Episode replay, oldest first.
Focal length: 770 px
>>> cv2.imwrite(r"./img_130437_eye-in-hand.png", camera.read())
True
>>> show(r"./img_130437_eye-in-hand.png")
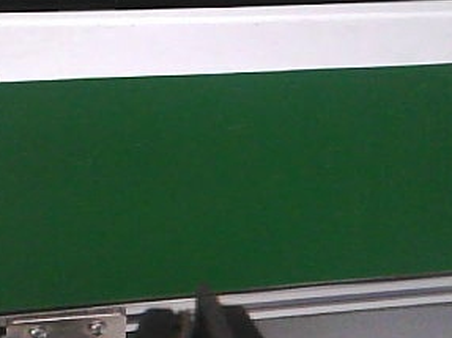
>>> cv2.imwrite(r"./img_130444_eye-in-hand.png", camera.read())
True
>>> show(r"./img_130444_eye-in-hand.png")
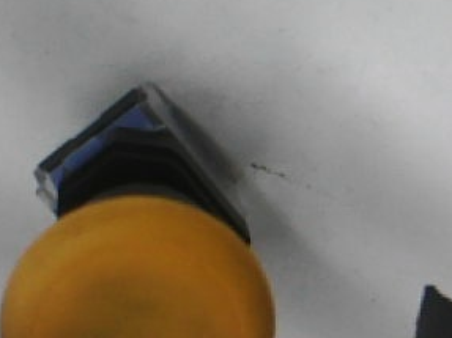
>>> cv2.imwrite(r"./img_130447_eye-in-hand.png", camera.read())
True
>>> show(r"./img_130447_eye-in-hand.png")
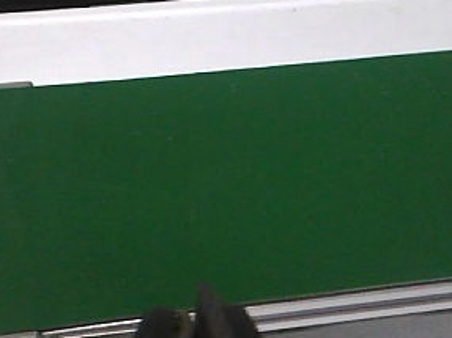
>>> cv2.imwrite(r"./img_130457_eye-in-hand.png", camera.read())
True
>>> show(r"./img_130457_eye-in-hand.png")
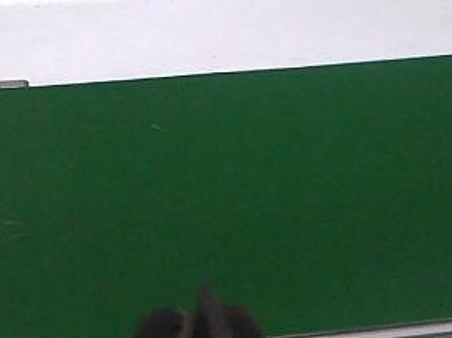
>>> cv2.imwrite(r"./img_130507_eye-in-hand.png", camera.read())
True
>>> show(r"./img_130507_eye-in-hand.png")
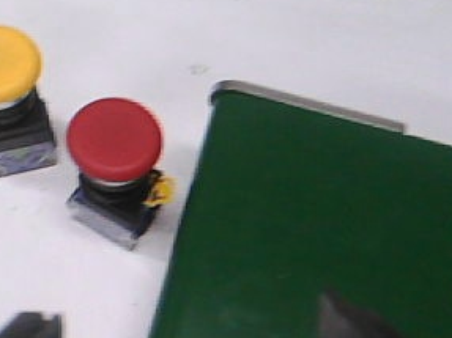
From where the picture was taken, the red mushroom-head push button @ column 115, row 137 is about 30.1 cm away.
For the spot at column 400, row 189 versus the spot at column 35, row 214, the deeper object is the spot at column 35, row 214.
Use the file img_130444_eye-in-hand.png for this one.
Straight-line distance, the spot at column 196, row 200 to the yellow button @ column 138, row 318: 4.3 cm.
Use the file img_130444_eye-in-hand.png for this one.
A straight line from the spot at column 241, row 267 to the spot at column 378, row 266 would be 9.1 cm long.
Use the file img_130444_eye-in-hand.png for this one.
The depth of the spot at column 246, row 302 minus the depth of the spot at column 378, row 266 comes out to -8.3 cm.
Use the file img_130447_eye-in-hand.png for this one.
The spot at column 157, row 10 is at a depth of 57.4 cm.
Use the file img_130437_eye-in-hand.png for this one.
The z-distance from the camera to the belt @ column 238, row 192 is 37.2 cm.
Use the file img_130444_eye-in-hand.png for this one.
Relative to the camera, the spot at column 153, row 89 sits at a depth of 17.0 cm.
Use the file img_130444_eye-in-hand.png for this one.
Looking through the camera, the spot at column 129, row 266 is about 10.2 cm away.
